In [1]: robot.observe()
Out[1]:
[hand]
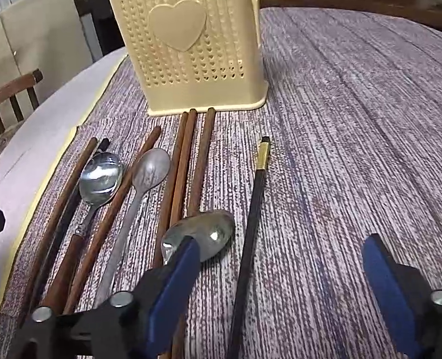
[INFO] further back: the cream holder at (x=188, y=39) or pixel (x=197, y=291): cream holder at (x=188, y=39)
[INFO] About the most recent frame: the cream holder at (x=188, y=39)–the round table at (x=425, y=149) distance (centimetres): 23
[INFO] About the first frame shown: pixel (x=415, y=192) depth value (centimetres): 17
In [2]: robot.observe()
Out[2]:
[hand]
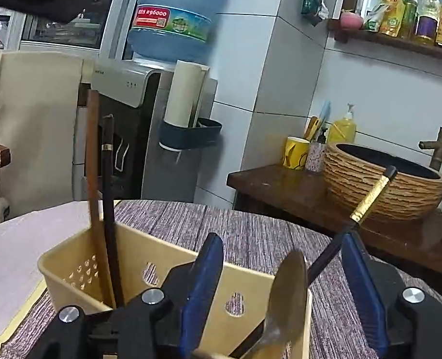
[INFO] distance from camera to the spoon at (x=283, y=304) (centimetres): 14
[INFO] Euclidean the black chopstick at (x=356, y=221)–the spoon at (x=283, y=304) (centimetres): 6
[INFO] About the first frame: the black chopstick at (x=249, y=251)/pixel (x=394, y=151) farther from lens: pixel (x=394, y=151)
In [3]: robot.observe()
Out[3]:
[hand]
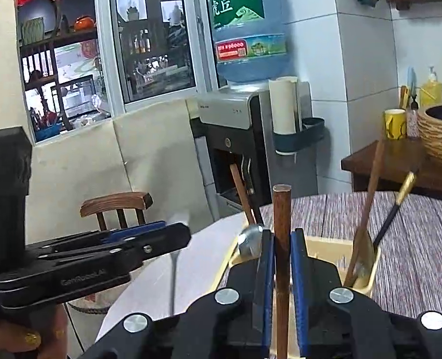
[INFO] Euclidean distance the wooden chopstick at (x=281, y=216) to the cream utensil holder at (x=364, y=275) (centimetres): 18
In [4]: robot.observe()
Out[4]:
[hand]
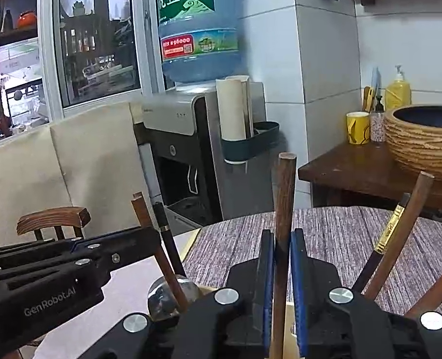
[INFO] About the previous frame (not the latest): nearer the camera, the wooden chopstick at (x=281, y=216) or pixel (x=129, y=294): wooden chopstick at (x=281, y=216)
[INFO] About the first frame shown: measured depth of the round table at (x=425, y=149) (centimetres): 20
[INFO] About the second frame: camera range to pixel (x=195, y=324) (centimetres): 8
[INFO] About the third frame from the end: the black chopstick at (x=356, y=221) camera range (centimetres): 15
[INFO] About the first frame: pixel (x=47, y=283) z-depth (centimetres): 19
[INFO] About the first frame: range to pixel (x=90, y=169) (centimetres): 23
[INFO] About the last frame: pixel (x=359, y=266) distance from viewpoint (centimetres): 41
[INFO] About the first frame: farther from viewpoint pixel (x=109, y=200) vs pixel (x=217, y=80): pixel (x=217, y=80)
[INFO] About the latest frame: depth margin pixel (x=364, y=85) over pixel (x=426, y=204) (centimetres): 46
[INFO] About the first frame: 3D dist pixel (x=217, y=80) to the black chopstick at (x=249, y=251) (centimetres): 18
